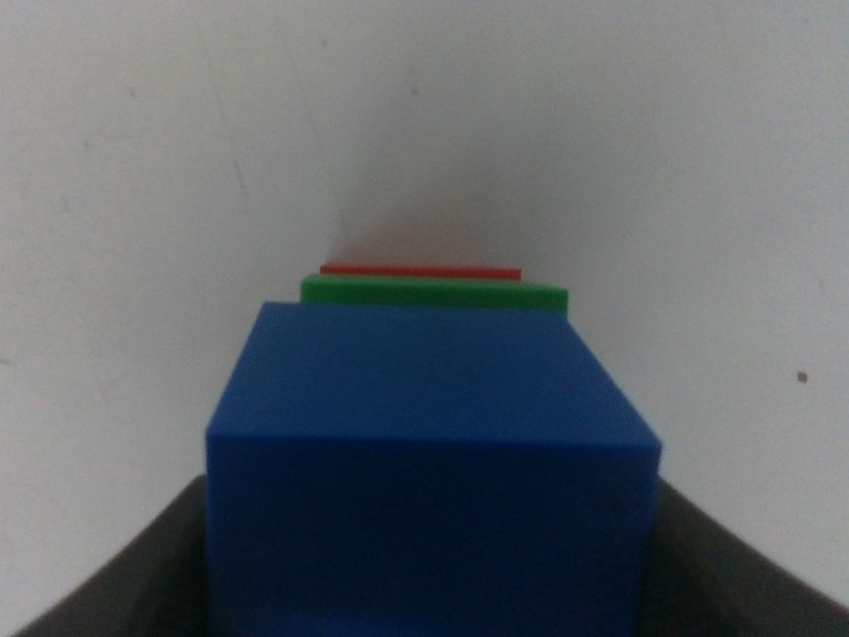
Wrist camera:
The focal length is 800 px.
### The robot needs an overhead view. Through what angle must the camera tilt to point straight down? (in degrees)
8°

